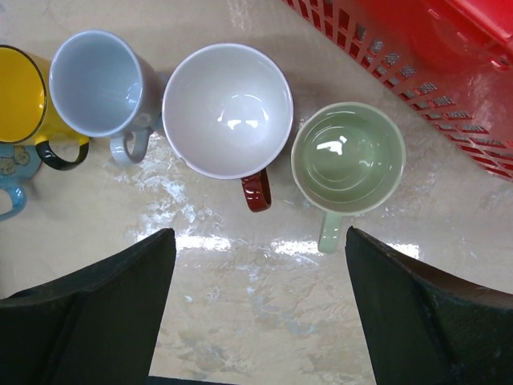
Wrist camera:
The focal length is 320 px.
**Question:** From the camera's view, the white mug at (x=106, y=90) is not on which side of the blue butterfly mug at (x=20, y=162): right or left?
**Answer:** Left.

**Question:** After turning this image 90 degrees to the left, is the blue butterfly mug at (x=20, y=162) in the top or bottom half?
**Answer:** Bottom.

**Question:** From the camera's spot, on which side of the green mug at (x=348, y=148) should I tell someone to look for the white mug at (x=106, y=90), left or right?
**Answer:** Left.

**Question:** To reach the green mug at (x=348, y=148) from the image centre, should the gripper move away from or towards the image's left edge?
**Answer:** Away from.

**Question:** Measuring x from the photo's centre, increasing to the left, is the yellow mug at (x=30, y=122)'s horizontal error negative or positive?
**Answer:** Positive.

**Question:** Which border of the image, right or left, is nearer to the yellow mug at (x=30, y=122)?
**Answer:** Left.

